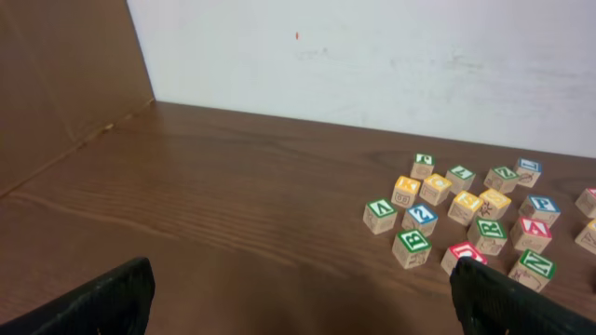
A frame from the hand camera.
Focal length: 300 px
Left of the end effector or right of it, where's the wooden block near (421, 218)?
Right
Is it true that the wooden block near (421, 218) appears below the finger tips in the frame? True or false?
False
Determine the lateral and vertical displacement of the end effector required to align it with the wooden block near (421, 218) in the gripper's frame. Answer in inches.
5.9 in right, then 5.9 in down
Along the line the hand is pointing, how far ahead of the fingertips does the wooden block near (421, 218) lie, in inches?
9.4 in
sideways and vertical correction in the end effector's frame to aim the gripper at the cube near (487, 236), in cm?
21.9 cm right, then 15.5 cm down
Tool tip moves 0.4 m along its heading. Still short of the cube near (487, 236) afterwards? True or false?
False
